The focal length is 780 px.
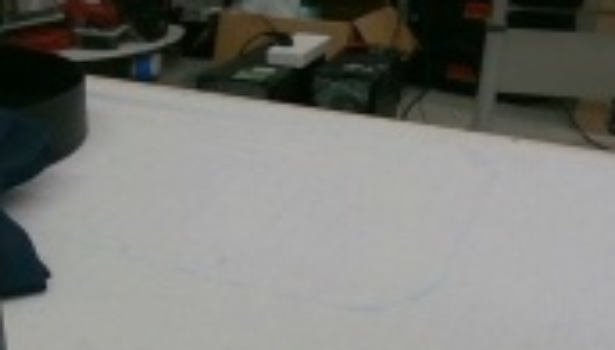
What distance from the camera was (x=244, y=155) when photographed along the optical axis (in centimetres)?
38.9

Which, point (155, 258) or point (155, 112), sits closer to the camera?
point (155, 258)

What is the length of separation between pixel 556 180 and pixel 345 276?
0.14 metres

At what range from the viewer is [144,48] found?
308.5 cm

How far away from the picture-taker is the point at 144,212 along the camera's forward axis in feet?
1.05

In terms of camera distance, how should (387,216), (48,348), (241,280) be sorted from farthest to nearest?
(387,216)
(241,280)
(48,348)

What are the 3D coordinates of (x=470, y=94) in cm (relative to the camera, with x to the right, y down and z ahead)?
(57.2, -27.9, 288.4)

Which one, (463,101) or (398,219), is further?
(463,101)

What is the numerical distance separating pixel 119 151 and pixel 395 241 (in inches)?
6.21

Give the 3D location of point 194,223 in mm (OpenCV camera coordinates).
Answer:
(-46, 20, 312)

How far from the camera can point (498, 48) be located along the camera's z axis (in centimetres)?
181.6

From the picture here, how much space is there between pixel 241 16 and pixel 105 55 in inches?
22.27

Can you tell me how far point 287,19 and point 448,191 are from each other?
2387 millimetres

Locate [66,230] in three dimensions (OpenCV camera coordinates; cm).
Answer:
(-9.6, 2.2, 30.0)

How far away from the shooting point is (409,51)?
2.82 metres

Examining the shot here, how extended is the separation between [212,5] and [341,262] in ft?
10.97

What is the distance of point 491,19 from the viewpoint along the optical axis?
71.24 inches

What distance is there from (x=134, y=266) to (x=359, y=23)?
2443 mm

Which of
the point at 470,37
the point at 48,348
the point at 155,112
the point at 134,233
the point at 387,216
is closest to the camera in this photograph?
the point at 48,348

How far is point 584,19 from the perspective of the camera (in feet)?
7.76

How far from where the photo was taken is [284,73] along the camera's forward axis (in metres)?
1.73

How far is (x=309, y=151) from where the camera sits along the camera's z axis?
0.40m

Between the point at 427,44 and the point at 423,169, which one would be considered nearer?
the point at 423,169
